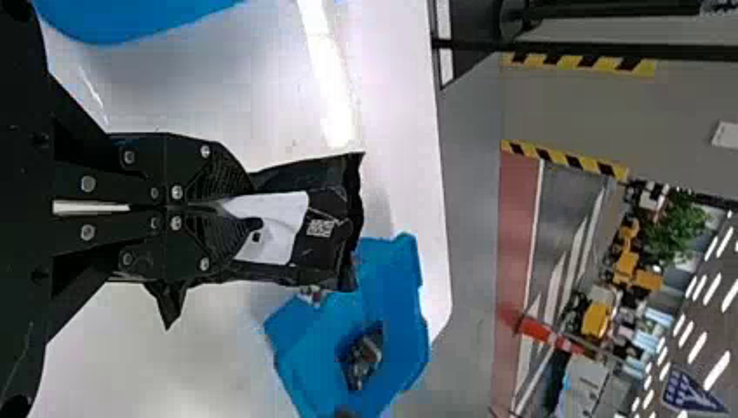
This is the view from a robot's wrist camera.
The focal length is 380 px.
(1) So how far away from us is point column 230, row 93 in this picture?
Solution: ~33.5 centimetres
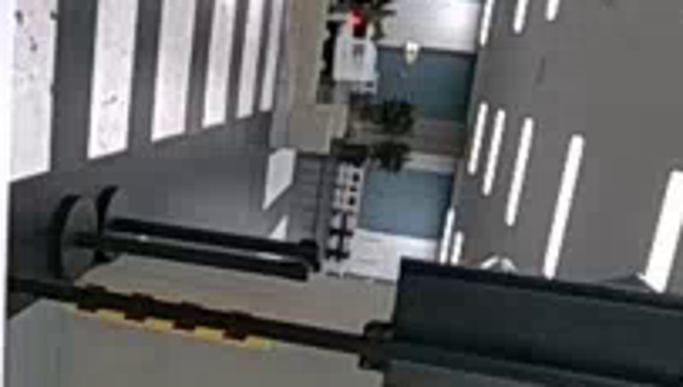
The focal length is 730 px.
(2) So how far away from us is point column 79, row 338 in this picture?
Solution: ~262.1 centimetres
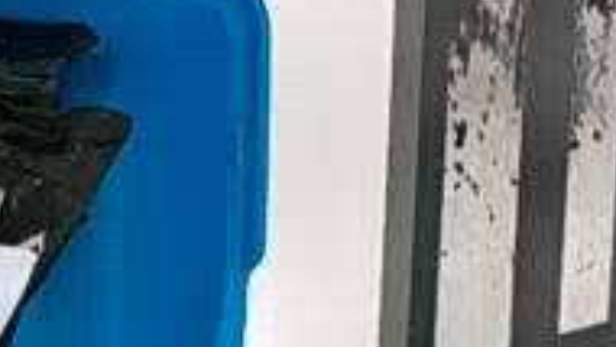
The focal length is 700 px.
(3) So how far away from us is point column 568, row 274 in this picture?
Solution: ~246.1 centimetres
